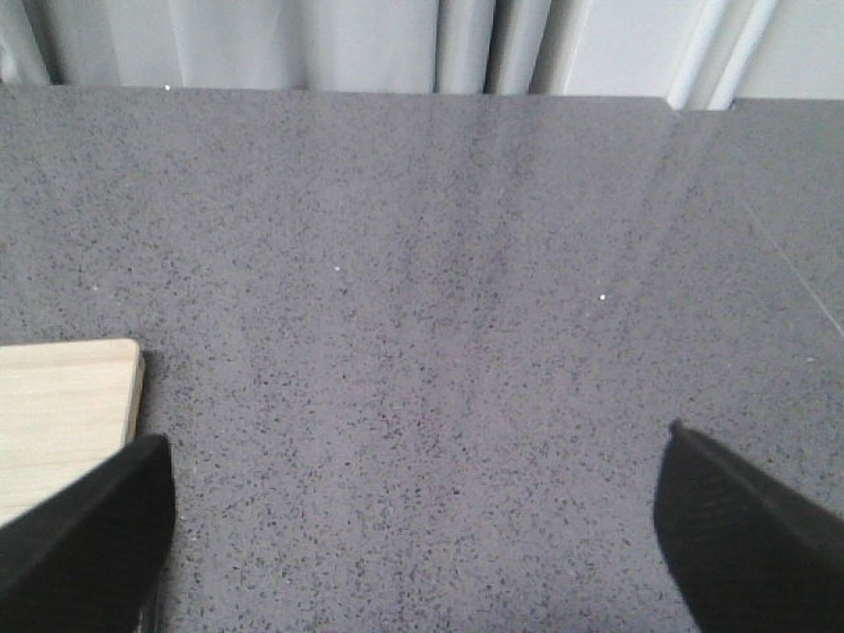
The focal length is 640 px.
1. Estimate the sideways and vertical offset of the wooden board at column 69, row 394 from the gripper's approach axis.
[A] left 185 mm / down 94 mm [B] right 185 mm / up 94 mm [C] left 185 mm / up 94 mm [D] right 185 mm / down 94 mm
[A]
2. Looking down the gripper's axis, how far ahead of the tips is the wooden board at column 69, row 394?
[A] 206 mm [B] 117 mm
[A]
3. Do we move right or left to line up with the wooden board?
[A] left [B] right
[A]
